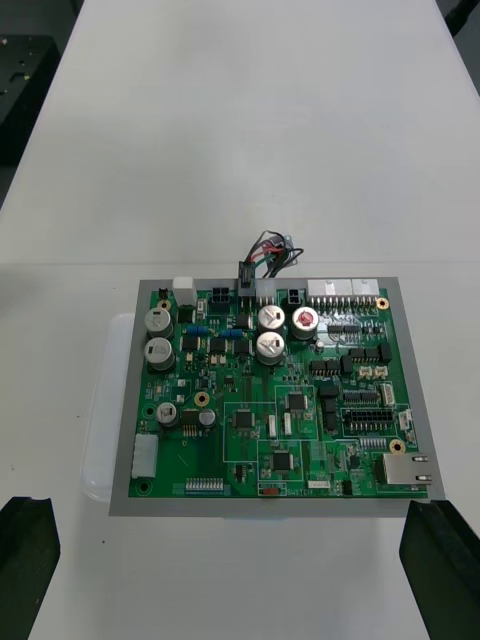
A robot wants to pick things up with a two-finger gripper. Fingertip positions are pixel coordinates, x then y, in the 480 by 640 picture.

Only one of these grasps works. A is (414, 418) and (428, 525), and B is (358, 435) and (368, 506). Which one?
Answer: A

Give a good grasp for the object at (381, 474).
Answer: [[399, 436], [410, 507]]

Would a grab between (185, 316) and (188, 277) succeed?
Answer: Yes

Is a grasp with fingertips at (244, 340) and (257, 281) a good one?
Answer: No

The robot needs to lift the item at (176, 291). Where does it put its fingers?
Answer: [[178, 324], [190, 271]]

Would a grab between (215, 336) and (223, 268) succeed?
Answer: Yes

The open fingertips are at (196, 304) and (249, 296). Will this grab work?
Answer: No

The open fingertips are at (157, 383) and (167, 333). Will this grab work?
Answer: No

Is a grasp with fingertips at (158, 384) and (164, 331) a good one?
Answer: No

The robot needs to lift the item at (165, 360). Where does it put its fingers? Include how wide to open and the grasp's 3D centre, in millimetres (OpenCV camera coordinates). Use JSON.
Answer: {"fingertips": [[134, 367], [188, 346]], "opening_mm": 39, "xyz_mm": [-49, 24, 265]}

